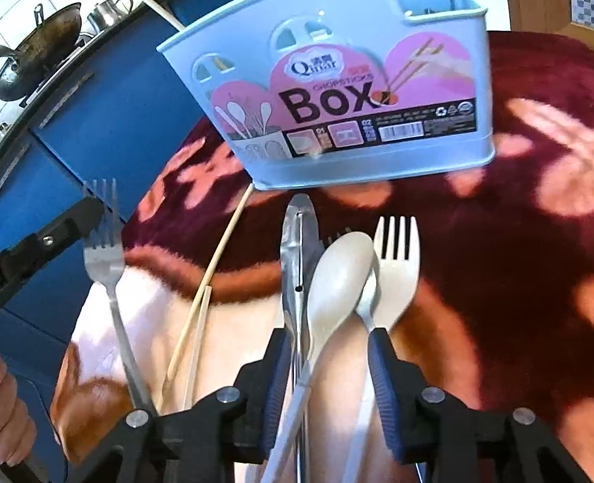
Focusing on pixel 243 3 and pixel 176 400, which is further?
pixel 176 400

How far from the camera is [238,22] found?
0.13 meters

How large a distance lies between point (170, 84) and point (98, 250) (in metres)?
0.59

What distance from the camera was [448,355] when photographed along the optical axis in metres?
0.12

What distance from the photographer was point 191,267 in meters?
0.22

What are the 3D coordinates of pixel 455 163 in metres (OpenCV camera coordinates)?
(0.102, -0.053, 0.179)

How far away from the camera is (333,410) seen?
12.2 cm

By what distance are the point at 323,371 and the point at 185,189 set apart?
24.6 centimetres

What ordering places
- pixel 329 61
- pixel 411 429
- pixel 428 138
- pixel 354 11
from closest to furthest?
pixel 411 429 < pixel 354 11 < pixel 329 61 < pixel 428 138

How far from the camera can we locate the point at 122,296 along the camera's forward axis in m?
0.24

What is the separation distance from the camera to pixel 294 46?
0.14 m

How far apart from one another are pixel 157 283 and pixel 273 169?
0.13 metres

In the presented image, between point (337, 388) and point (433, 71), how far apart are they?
0.542 feet

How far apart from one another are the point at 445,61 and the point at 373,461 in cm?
19.2

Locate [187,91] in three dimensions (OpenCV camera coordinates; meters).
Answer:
(-0.256, -0.343, 0.621)

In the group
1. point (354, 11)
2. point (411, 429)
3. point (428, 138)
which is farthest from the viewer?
point (428, 138)

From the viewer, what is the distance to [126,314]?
22.3 cm

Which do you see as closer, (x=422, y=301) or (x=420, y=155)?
(x=422, y=301)

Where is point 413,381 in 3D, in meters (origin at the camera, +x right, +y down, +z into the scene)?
(0.033, 0.040, 0.078)

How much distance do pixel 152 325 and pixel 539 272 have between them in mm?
243

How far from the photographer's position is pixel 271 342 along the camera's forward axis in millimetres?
103

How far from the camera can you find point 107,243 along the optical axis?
0.511ft

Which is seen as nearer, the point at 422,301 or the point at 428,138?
the point at 422,301
